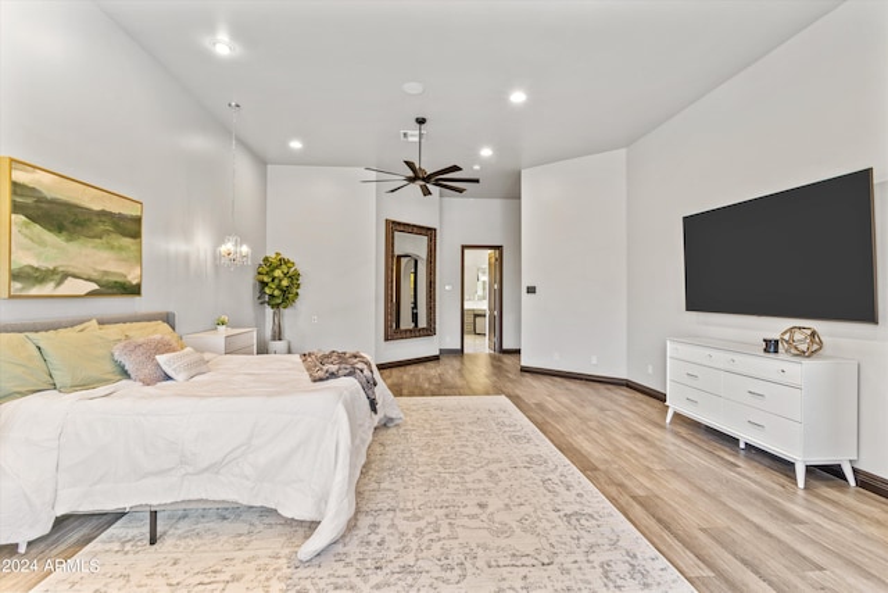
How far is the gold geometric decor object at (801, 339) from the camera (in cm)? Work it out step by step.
Edges: (779, 341), (823, 341)
Physical size ≈ 32.1 cm
Apparent size = 823 - 779 = 44 px
Focal length ≈ 430 px
Distance from the camera = focal length * physical size / apparent size = 430 * 32.1 / 44 = 313.7 cm
